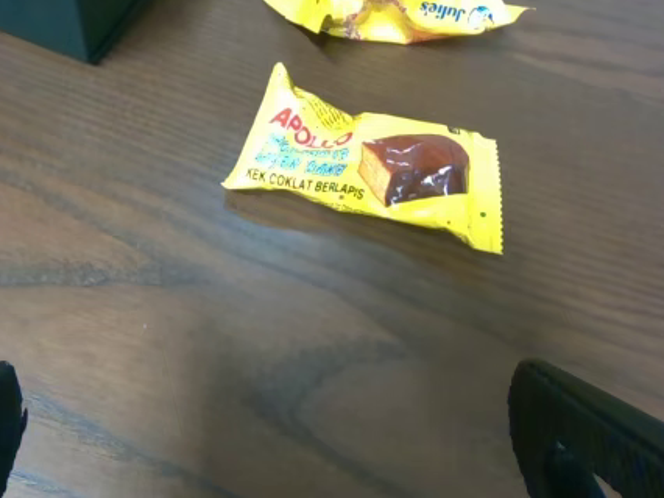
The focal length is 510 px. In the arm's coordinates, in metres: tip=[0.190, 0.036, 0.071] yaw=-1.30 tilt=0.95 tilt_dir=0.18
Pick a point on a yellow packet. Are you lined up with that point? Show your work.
Yellow packet: pixel (398, 169)
Spot straight below the gripper: (223, 443)
Gap right in the picture ≈ 0.061 m
Gap up in the picture ≈ 0.095 m
Picture right, in the arm's axes = (cos(yaw), sin(yaw)) = (cos(-1.30), sin(-1.30)) = (0.267, -0.964)
Picture up, in the arm's axes = (-sin(yaw), cos(yaw)) = (0.964, 0.267)
Move = gap right × picture right + gap up × picture up = 0.061 × (0.267, -0.964) + 0.095 × (0.964, 0.267) = (0.108, -0.033) m
Goal = tip + move = (0.190, 0.036) + (0.108, -0.033) = (0.298, 0.003) m
Distance to move = √(0.108² + (-0.033)²) = 0.113 m
Lined up (within 0.02 m)? 0.113 ≥ 0.02, so no
